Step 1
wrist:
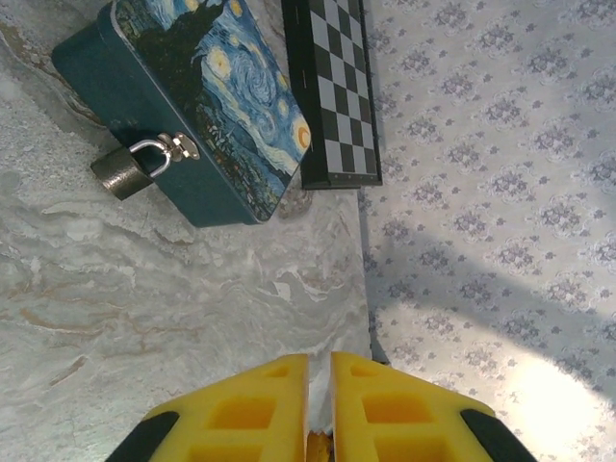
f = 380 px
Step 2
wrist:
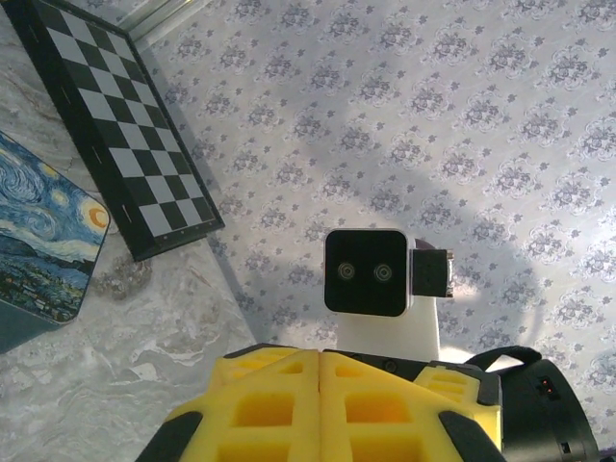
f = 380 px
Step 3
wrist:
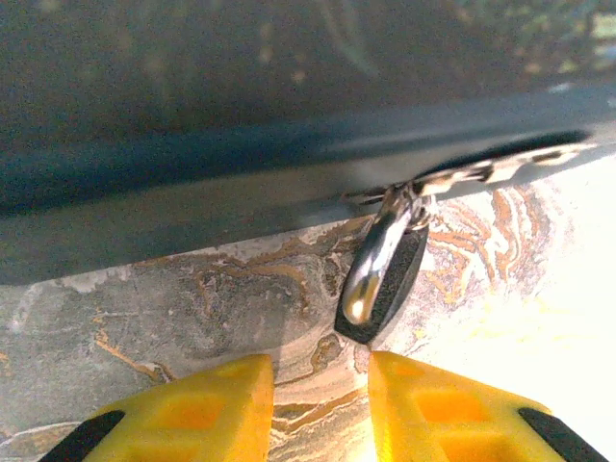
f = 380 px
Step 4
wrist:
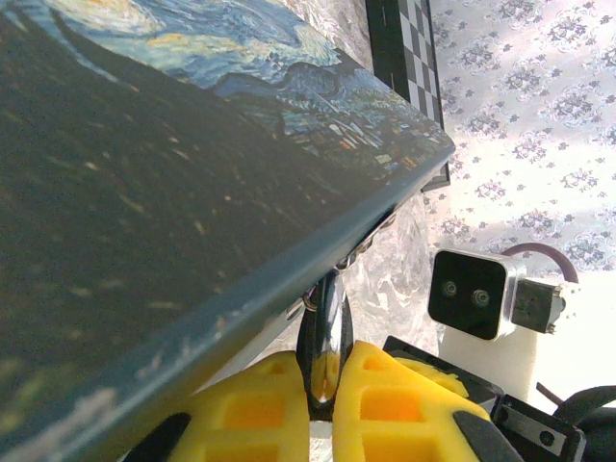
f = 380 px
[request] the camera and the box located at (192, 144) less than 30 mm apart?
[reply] no
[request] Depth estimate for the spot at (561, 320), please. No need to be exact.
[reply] 184 mm from the camera.
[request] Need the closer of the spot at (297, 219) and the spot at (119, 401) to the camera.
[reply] The spot at (119, 401), I think.
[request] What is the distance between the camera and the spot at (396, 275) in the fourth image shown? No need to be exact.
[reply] Close to 484 mm.
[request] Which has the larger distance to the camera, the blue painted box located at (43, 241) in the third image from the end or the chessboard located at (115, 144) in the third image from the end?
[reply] I think the chessboard.
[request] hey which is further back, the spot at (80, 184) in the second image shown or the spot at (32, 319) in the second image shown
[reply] My answer is the spot at (80, 184) in the second image shown.
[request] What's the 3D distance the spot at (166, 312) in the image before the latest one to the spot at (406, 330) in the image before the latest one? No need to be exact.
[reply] It's about 64 mm.
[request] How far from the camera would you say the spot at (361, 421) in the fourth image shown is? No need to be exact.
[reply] About 62 mm.
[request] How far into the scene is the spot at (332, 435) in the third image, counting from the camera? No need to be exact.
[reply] The depth is 97 mm.
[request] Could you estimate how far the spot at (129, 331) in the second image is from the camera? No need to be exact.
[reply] Maybe 416 mm.
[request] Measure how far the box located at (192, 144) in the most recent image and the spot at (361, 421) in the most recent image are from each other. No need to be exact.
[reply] It's about 54 mm.
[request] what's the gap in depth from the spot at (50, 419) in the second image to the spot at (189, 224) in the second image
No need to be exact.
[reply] by 231 mm
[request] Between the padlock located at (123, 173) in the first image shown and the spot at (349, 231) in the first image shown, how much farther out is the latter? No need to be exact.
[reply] Close to 342 mm.
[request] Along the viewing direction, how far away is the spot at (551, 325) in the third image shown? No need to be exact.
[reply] That's 120 mm.
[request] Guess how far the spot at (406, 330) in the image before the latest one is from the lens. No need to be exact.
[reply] It's about 107 mm away.
